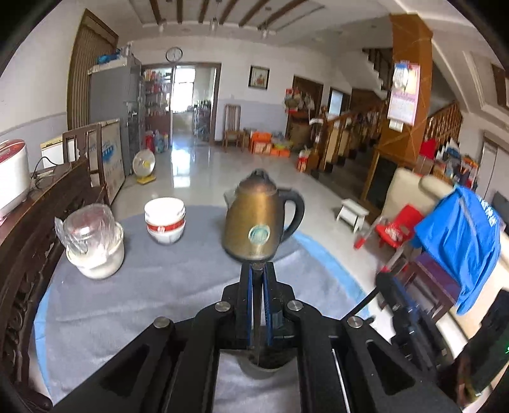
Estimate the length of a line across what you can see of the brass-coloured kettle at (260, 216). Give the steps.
Actual size: about 21.4 cm
Edge pixels: (233, 258), (279, 188)
Size in the image = sqrt((279 - 233)^2 + (258 - 188)^2) = 84 px
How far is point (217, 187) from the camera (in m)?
2.386
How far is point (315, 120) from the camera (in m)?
2.656
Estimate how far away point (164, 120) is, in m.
3.538
